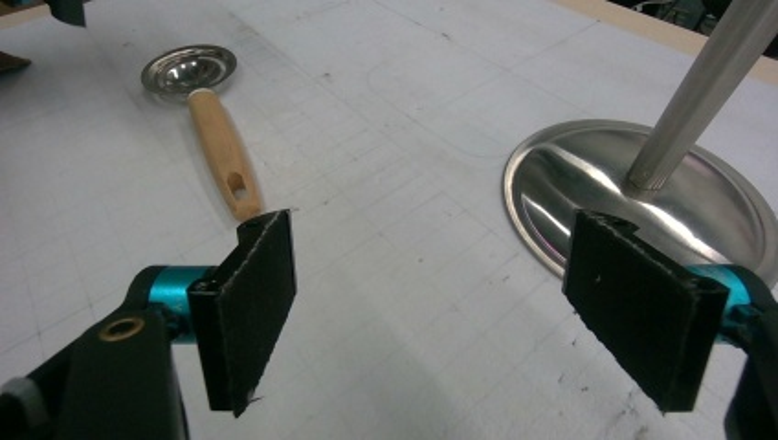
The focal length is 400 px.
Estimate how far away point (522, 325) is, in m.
0.185
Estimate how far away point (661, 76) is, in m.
0.303
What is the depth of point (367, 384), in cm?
17.2
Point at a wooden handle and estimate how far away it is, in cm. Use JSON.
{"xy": [219, 140], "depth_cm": 25.3}
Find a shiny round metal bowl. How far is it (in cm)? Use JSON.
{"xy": [189, 68], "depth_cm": 32.9}
